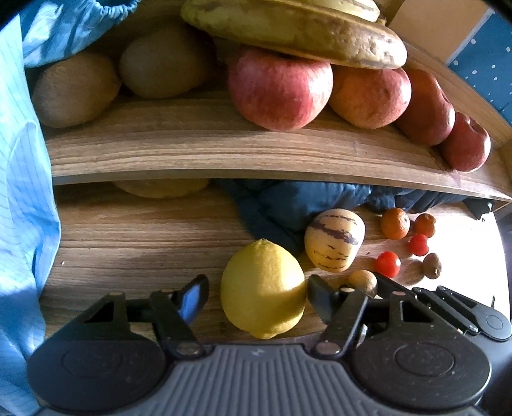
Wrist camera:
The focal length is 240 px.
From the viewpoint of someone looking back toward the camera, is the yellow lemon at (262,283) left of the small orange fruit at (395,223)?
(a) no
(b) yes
a

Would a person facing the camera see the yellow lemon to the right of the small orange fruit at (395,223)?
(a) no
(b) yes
b

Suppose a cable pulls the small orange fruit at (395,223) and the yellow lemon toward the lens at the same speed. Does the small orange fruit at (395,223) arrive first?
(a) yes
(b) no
b

